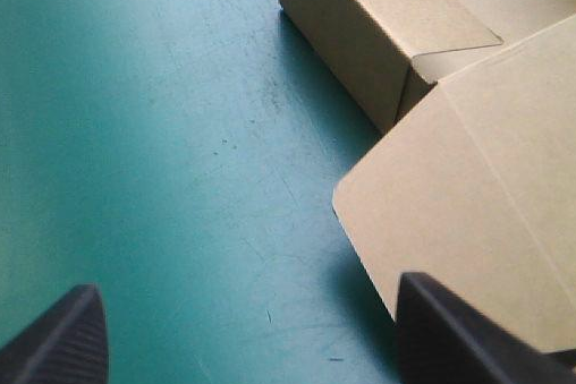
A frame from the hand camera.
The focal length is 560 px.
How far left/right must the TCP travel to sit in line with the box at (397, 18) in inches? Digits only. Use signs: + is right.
3.9
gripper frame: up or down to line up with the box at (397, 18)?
up
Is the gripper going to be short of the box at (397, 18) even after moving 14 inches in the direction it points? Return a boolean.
false
